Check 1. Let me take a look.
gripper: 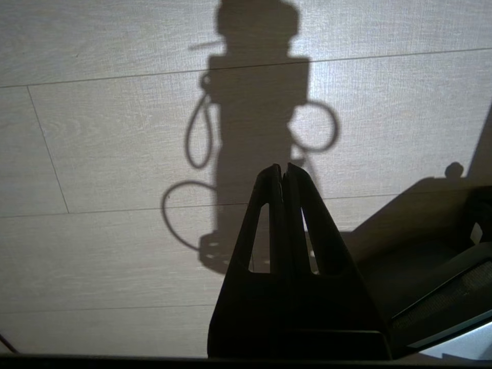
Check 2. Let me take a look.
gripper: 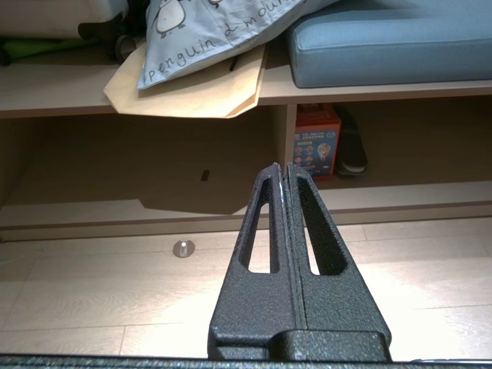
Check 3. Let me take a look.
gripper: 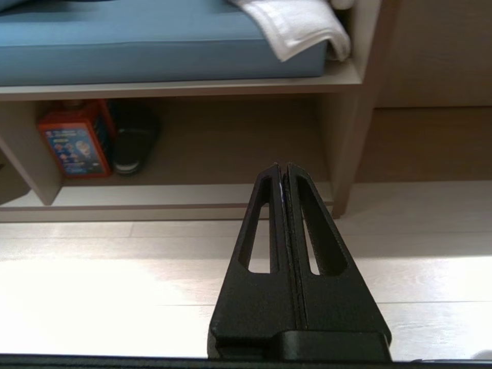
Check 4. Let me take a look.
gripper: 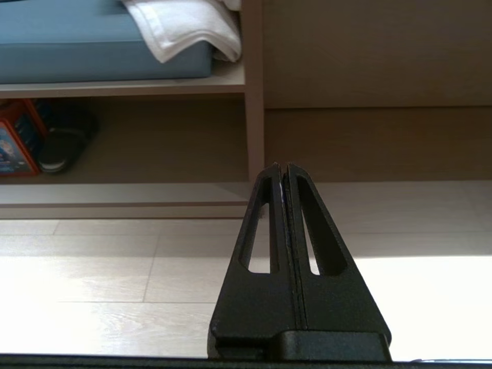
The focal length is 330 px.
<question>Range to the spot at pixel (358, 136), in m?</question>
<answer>1.14 metres</answer>
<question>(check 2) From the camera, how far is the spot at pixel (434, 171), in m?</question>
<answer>0.94 metres</answer>
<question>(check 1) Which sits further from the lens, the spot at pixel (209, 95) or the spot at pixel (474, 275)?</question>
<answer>The spot at pixel (209, 95)</answer>
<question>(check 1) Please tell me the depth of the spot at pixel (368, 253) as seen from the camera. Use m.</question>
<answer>0.53 metres</answer>
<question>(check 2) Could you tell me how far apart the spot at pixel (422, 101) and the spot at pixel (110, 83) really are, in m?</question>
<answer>1.02 metres</answer>
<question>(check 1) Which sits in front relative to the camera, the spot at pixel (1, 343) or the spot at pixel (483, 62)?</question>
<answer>The spot at pixel (483, 62)</answer>
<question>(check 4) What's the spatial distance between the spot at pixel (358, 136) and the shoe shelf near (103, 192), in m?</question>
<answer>0.83 metres</answer>
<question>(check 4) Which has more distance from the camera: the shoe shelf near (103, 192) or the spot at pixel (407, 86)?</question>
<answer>The spot at pixel (407, 86)</answer>
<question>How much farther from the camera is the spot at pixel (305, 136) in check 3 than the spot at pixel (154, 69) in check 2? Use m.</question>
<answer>0.43 metres</answer>
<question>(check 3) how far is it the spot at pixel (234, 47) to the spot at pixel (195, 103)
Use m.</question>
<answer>0.60 metres</answer>
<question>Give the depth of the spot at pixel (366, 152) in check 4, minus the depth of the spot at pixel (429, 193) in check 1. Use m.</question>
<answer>0.61 metres</answer>
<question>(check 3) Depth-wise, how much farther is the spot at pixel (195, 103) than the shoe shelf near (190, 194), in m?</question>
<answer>0.27 metres</answer>
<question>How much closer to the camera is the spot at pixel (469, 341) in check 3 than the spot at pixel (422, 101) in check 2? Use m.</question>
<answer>0.45 metres</answer>
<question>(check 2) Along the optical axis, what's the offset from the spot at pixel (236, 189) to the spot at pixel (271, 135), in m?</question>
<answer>0.14 metres</answer>
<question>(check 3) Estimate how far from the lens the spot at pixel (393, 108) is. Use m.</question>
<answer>1.24 metres</answer>
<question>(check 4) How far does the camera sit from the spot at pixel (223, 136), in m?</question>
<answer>1.07 metres</answer>
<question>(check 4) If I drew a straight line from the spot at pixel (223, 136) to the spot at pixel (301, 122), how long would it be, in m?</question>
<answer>0.31 metres</answer>
